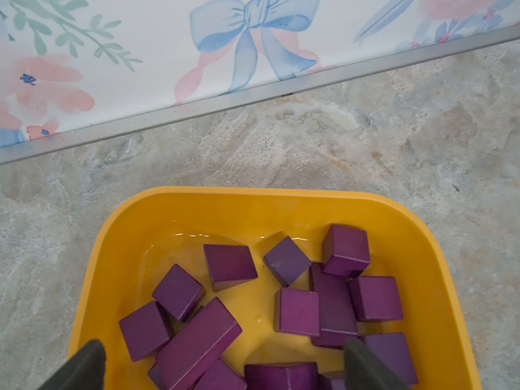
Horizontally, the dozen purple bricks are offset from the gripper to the right.
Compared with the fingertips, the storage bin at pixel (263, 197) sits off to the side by 3 cm right.
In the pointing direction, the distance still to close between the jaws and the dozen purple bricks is 12 cm.
